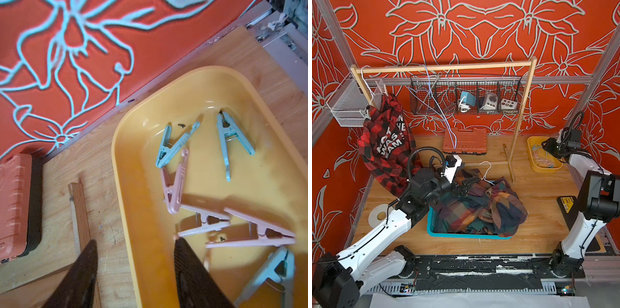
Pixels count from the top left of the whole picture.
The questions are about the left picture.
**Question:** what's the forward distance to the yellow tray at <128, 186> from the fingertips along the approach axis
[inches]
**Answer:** 4 in.

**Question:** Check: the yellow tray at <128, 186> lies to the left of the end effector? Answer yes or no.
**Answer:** Yes.

